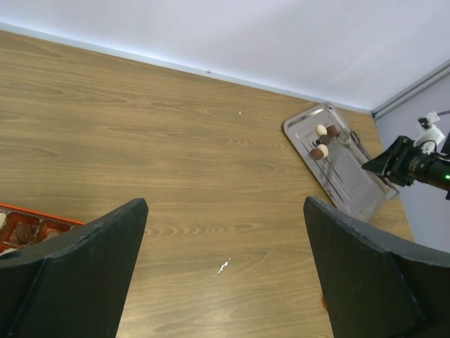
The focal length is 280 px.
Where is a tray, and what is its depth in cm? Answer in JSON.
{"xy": [355, 190], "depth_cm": 78.5}
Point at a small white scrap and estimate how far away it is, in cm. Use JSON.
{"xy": [222, 267], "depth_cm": 54.0}
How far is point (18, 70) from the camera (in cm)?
52.4
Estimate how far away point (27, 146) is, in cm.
47.9
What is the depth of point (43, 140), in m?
0.494
